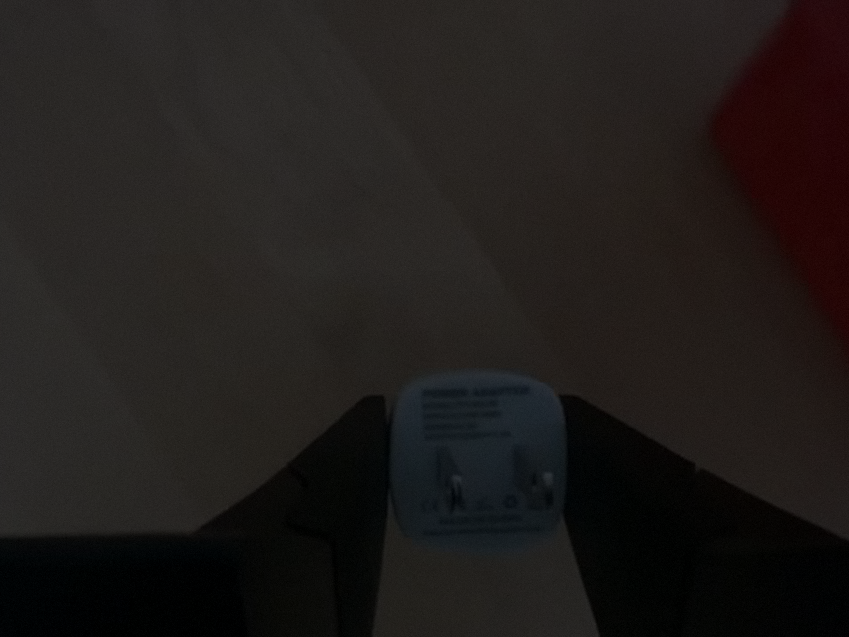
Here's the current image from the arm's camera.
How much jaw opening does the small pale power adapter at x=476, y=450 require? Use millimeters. Roughly 28 mm.
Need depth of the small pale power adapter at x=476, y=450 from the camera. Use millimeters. Roughly 87 mm.
